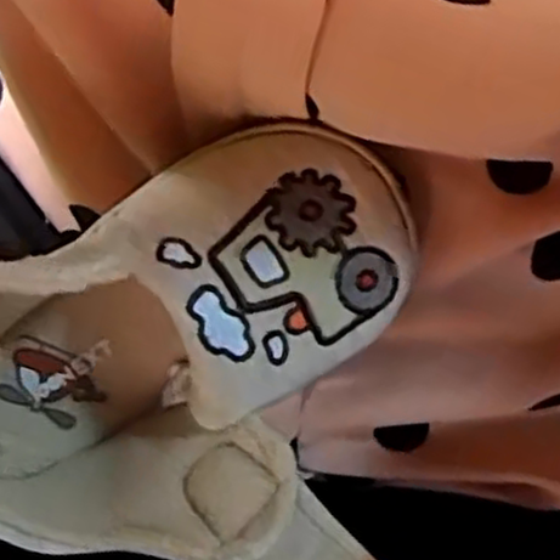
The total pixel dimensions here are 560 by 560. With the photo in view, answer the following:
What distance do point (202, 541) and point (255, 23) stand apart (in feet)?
0.431

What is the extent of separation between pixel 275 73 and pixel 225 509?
113 millimetres

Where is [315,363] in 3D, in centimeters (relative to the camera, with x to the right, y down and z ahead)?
(0.9, 2.2, 24.6)

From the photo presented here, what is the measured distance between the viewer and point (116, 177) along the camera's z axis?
0.288 metres

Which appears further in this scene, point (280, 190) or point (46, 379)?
point (46, 379)

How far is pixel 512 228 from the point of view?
0.260 meters

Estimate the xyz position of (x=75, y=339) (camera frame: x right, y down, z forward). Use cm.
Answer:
(-5.9, 1.7, 26.5)

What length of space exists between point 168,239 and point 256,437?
0.057 m

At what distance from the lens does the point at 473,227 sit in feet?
0.858

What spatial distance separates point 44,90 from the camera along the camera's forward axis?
274mm

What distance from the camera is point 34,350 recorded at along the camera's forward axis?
0.872ft

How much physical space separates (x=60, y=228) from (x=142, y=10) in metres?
0.099

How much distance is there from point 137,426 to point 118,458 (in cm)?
1.2

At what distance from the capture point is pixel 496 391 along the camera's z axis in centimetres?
28.7

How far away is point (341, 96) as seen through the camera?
0.239 metres

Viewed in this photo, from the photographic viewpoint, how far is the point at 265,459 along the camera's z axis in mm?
240

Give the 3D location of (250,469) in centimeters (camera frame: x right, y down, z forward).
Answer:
(-0.8, 5.0, 24.1)

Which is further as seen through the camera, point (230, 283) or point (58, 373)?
point (58, 373)

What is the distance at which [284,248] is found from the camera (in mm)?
240

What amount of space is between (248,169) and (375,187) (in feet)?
0.113

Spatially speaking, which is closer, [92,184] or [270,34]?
[270,34]
